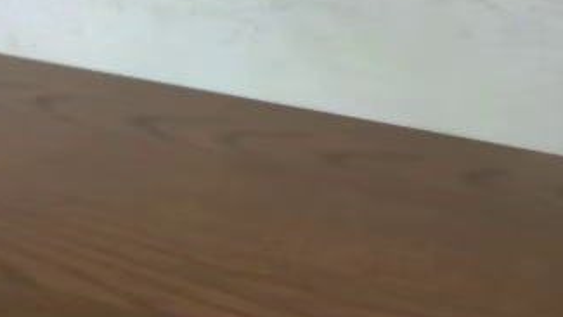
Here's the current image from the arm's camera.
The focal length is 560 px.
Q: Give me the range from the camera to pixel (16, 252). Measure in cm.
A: 39.9 centimetres
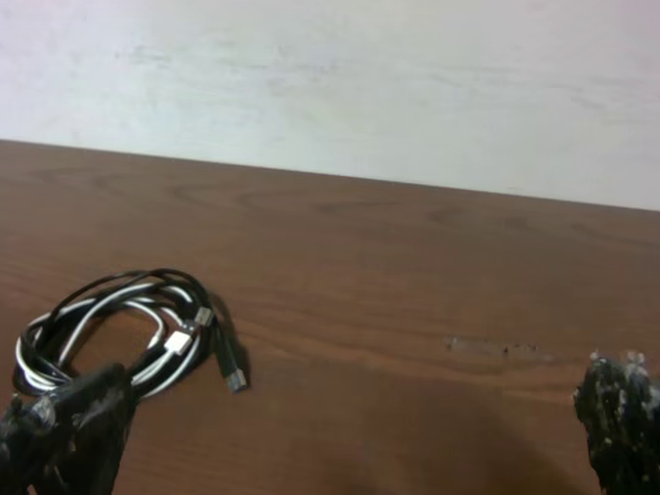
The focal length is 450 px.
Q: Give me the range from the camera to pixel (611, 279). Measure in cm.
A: 42.4 centimetres
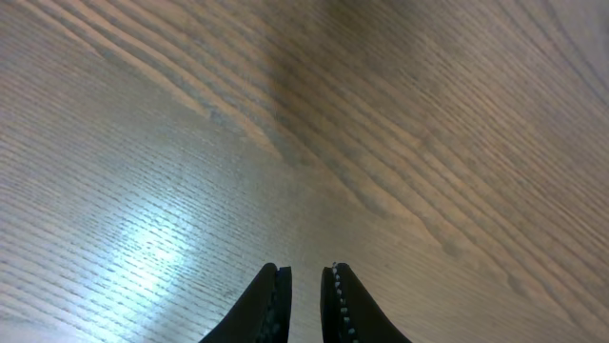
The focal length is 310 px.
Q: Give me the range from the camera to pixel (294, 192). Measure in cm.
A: 23.7 centimetres
